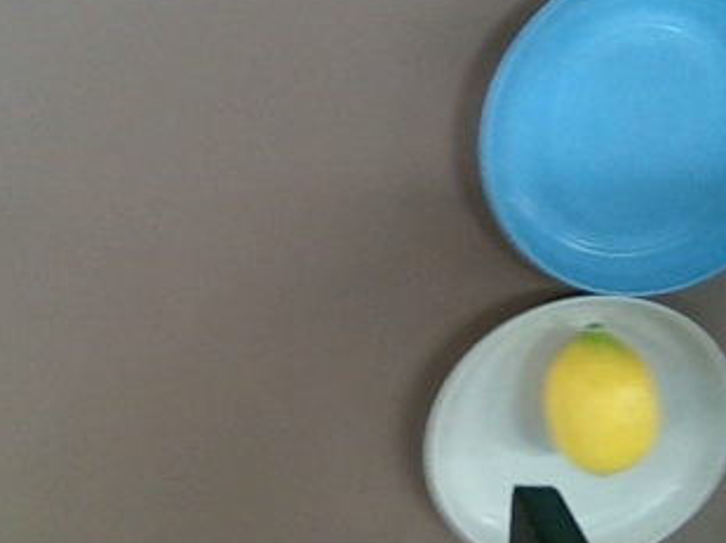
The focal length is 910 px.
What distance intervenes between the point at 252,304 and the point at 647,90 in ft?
0.86

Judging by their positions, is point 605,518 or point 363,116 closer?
point 363,116

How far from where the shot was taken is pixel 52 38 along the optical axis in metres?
0.47

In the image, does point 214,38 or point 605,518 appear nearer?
point 214,38

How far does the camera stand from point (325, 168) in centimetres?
52.4

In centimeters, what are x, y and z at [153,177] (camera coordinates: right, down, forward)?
(-12.0, -5.4, 51.0)

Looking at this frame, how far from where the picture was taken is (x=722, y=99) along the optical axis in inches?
21.27

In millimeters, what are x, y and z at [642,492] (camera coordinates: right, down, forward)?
(184, 145, 634)

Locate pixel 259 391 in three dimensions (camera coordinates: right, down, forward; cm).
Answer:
(-6.5, 7.3, 57.2)

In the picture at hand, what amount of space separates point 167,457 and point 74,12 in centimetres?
28.0

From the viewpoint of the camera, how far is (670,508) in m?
0.63

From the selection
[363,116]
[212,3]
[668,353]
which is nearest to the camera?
[212,3]

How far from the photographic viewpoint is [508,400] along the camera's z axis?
59.5 centimetres

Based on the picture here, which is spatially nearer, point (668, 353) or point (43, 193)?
point (43, 193)

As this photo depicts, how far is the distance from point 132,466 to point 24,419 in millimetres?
74

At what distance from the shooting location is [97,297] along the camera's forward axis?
53.3 cm

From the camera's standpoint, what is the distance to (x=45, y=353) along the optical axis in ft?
1.78

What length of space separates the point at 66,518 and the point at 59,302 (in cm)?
15.1

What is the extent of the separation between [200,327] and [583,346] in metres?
0.23

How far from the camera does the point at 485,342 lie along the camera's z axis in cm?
55.4

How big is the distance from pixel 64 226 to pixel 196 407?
5.53 inches

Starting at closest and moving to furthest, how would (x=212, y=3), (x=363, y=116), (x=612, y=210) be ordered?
(x=212, y=3)
(x=363, y=116)
(x=612, y=210)

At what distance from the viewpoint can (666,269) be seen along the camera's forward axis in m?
0.56
